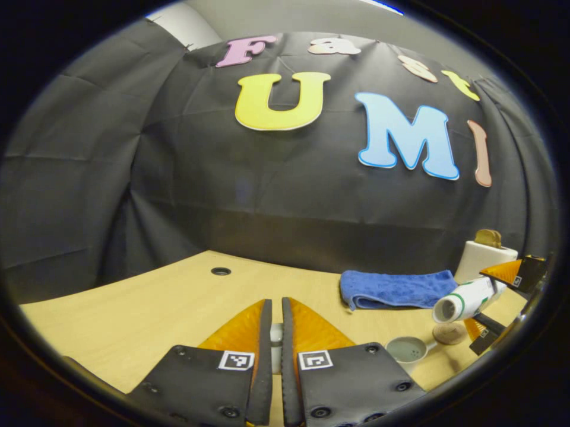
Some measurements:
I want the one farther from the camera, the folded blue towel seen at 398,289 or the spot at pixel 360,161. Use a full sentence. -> Given the folded blue towel seen at 398,289 and the spot at pixel 360,161, the farther one from the lens is the spot at pixel 360,161.
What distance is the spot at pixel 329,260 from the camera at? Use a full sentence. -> The estimated depth of the spot at pixel 329,260 from the camera is 613 mm.
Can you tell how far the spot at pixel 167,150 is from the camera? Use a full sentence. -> In camera coordinates, the spot at pixel 167,150 has a depth of 597 mm.
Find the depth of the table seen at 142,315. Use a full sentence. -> The table seen at 142,315 lies at roughly 218 mm from the camera.
